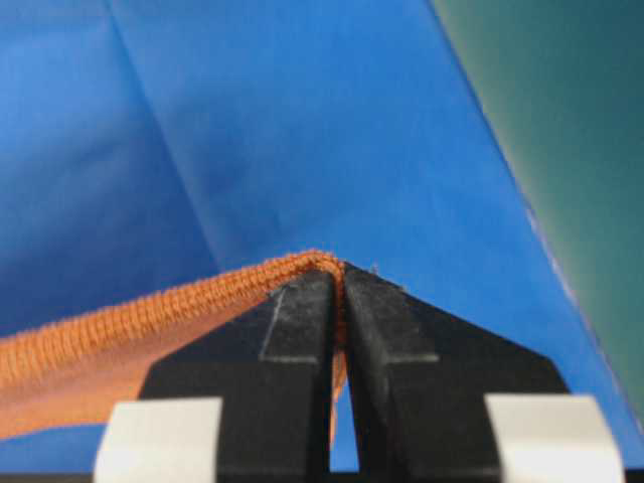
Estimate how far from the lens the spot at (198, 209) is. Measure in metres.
0.327 m
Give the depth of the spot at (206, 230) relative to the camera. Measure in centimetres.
32.5 cm
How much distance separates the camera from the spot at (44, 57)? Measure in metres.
0.337 m
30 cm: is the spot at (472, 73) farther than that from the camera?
yes
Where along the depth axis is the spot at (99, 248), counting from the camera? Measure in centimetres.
31.5 cm
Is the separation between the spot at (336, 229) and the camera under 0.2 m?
no
